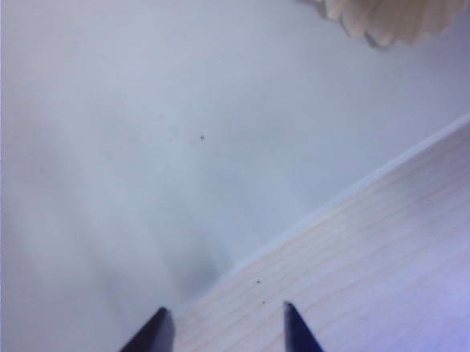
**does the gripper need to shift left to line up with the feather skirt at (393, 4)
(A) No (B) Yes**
(A) No

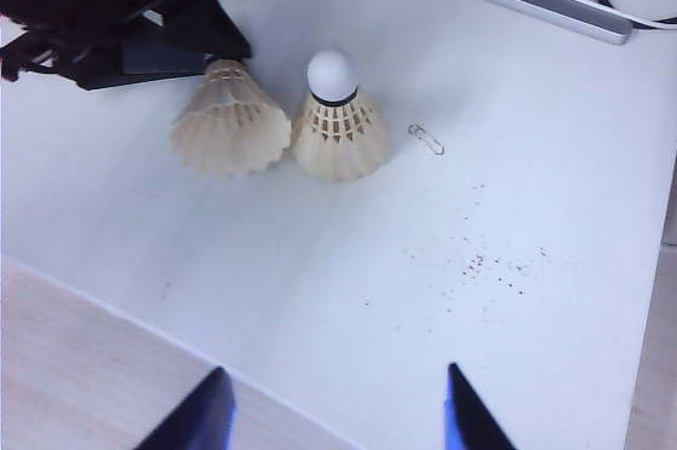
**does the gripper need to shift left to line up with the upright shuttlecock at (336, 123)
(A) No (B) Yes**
(B) Yes

